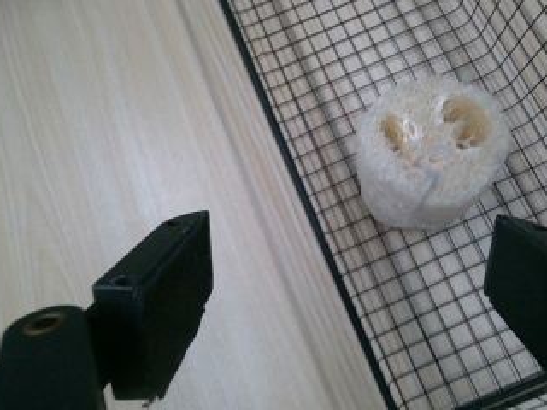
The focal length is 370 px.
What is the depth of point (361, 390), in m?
0.21
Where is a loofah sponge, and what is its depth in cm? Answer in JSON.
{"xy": [435, 134], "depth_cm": 15.2}
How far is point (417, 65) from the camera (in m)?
0.24
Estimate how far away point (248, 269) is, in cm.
22.8
